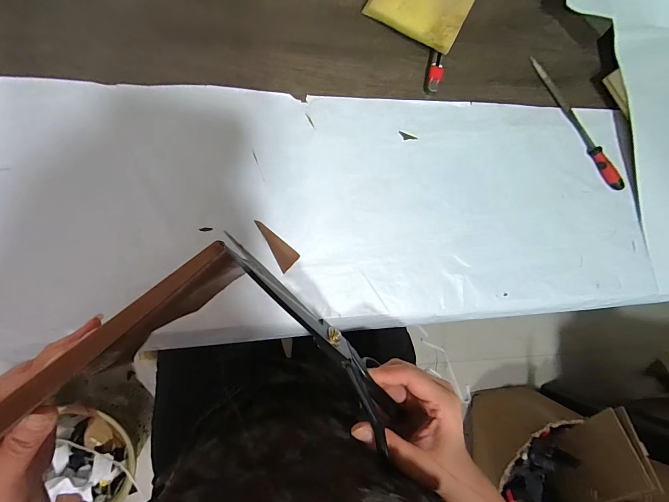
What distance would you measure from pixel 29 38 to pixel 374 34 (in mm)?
348

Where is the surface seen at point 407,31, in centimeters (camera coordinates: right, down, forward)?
(8.1, -24.5, 37.5)

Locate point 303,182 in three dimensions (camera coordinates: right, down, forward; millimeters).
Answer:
(-34, -74, 361)

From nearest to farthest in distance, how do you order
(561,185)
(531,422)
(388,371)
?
(388,371), (561,185), (531,422)

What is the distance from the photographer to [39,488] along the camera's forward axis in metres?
0.265

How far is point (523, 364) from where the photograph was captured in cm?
116.8

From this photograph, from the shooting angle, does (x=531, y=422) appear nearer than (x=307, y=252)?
No

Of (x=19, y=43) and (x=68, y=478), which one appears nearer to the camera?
(x=19, y=43)

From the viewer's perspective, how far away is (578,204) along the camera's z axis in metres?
0.413

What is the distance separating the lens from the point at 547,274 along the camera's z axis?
0.408 metres

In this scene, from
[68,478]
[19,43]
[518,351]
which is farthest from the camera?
[518,351]

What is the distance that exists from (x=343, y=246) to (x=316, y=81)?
0.185 m

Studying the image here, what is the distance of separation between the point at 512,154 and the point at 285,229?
0.929ft

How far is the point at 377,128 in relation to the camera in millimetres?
379

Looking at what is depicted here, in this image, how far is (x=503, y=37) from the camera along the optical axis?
417 millimetres

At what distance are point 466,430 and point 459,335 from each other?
0.300 meters

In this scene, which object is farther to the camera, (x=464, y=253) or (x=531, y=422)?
(x=531, y=422)

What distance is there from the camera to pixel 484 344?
1146 mm

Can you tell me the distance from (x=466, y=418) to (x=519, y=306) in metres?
0.898

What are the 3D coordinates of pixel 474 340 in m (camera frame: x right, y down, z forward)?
(0.467, 0.300, 1.130)

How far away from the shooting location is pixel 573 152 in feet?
1.363

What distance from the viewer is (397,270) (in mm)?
375

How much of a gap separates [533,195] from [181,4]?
1.459 ft
